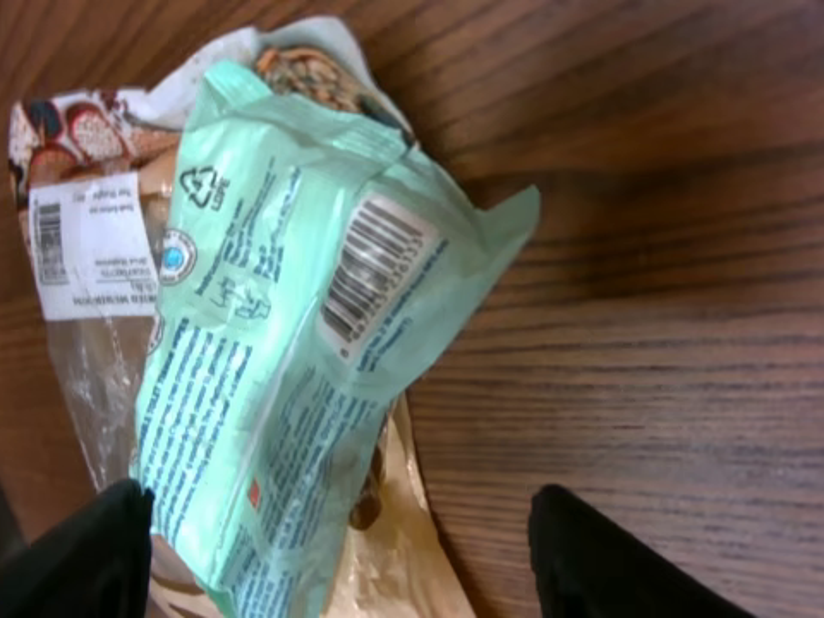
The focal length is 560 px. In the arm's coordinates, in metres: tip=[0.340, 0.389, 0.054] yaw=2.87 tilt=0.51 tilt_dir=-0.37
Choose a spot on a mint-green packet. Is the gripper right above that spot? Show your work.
Mint-green packet: pixel (335, 258)
Where the gripper would land: (469, 365)
Error right in the picture ≈ -0.017 m
Error up in the picture ≈ 0.037 m
Picture right, in the arm's axes = (cos(yaw), sin(yaw)) = (cos(2.87), sin(2.87)) = (-0.963, 0.268)
Picture up, in the arm's axes = (-sin(yaw), cos(yaw)) = (-0.268, -0.963)
Move = error right · picture right + error up · picture up = -0.017 · (-0.963, 0.268) + 0.037 · (-0.268, -0.963) = (0.006, -0.040) m
Goal = tip + move = (0.340, 0.389) + (0.006, -0.040) = (0.346, 0.349) m
Length of the move = √(0.006² + (-0.040)²) = 0.040 m
Lined up (within 0.02 m)? 0.040 ≥ 0.02, so no
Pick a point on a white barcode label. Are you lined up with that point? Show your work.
White barcode label: pixel (388, 234)
Where the gripper would land: (469, 365)
Error right in the picture ≈ -0.005 m
Error up in the picture ≈ 0.042 m
Picture right, in the arm's axes = (cos(yaw), sin(yaw)) = (cos(2.87), sin(2.87)) = (-0.963, 0.268)
Picture up, in the arm's axes = (-sin(yaw), cos(yaw)) = (-0.268, -0.963)
Move = error right · picture right + error up · picture up = -0.005 · (-0.963, 0.268) + 0.042 · (-0.268, -0.963) = (-0.006, -0.042) m
Goal = tip + move = (0.340, 0.389) + (-0.006, -0.042) = (0.334, 0.347) m
Length of the move = √((-0.006)² + (-0.042)²) = 0.042 m
Lined up (within 0.02 m)? 0.042 ≥ 0.02, so no
